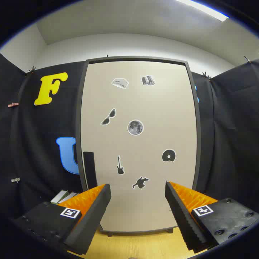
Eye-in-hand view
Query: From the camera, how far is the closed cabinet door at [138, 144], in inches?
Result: About 12.3 in from the camera.
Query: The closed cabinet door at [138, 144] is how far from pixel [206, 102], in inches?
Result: The distance is about 40.2 in.
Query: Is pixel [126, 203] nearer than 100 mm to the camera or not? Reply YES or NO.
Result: NO
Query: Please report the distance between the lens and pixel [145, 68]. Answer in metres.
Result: About 0.329 m from the camera.
